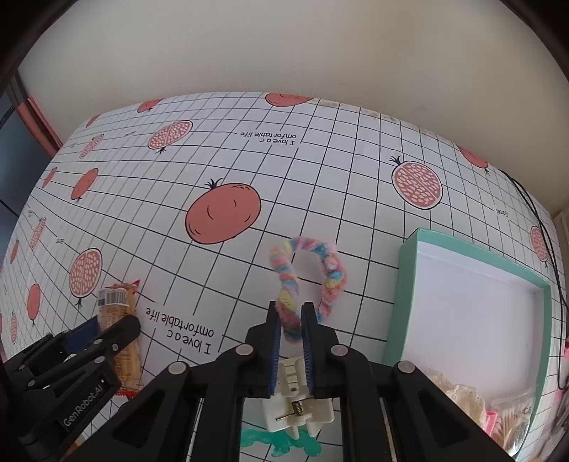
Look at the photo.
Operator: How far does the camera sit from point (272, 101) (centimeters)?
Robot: 25.2 centimeters
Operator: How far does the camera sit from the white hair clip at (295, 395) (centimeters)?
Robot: 9.1 centimeters
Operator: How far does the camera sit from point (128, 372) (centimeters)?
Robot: 11.9 centimeters
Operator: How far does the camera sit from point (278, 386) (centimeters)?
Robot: 9.4 centimeters
